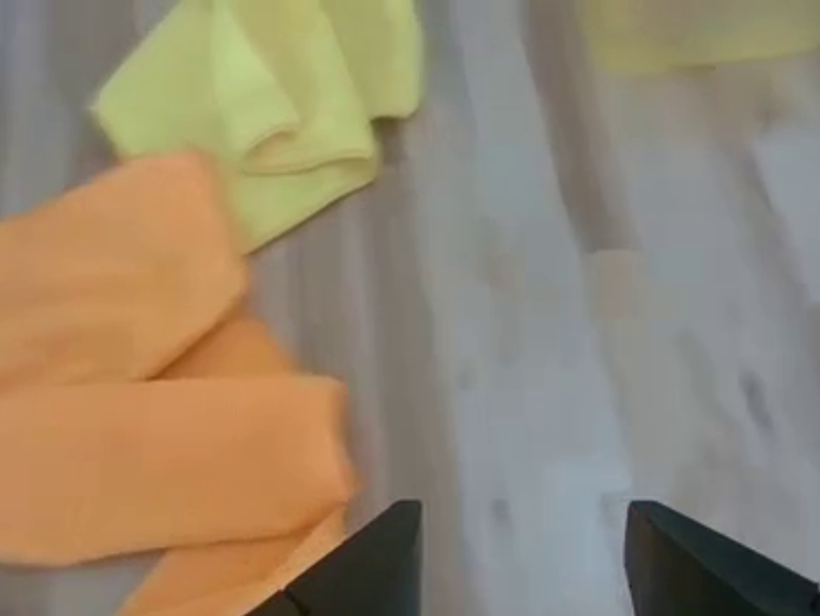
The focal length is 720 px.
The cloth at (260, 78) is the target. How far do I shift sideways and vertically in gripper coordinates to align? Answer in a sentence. Move 13.6 cm left and 8.9 cm up.
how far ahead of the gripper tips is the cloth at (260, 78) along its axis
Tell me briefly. Approximately 40.3 cm.
